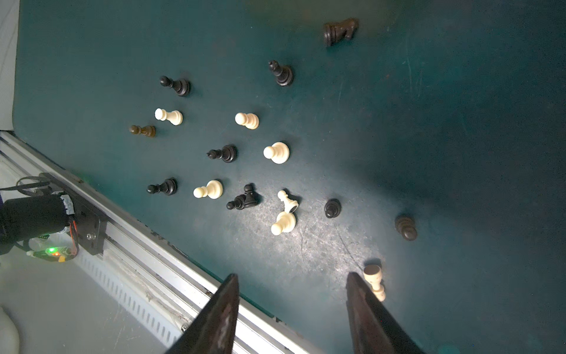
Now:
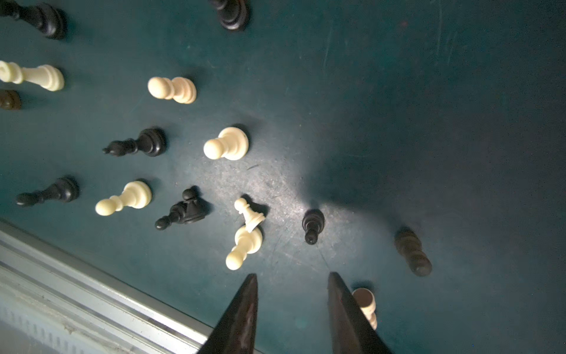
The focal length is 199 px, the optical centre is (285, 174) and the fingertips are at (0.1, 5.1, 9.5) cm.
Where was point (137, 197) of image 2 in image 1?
[215, 189]
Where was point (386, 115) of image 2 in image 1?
[381, 131]
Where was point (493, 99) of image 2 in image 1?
[453, 117]
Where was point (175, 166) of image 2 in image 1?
[240, 170]
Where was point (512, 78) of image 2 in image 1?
[464, 103]
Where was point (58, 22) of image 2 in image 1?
[187, 87]
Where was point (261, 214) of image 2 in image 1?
[295, 201]
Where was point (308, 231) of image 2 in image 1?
[328, 213]
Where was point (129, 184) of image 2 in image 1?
[210, 181]
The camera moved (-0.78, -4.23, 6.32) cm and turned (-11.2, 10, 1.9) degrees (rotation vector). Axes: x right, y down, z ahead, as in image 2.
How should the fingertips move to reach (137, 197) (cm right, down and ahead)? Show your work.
Same point in image 1: (215, 189)
Lens distortion: small
Corrected for the turn = (215, 189) rotated by (11.2, -10, -1.9) degrees = (172, 153)
Parallax in y = 153 - 197 = -44 px
Pixels from centre = 153 - 174 = -21 px
Depth = (focal length * move down - pixels from centre * move ahead) / parallax = (199 * (-4.23) - (-21) * 6.32) / (-44) = (-841.77 - (-132.72)) / (-44) = -709.05 / (-44) = 16.1 cm
Right of the camera: about -12.0 cm
Down from the camera: about 1.7 cm
Offset = (right, down, depth) - fingertips = (-12.0, 1.7, 16.1) - (0.1, 5.1, 9.5) = (-12.1, -3.4, 6.6) cm
Between the fingers? no
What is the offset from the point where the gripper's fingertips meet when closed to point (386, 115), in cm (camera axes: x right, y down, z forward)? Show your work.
Same point in image 1: (381, 131)
Lens distortion: small
Corrected for the turn = (381, 131) rotated by (11.2, -10, -1.9) degrees = (344, 90)
Parallax in x = 344 - 386 = -42 px
Pixels from centre = 344 - 285 = 59 px
Depth = (focal length * move right - pixels from centre * move ahead) / parallax = (199 * (-0.78) - 59 * 6.32) / (-42) = (-155.22 - 372.88) / (-42) = -528.1 / (-42) = 12.6 cm
Right of the camera: about 6.4 cm
Down from the camera: about -3.5 cm
Offset = (right, down, depth) - fingertips = (6.4, -3.5, 12.6) - (0.1, 5.1, 9.5) = (6.3, -8.6, 3.1) cm
Between the fingers? no
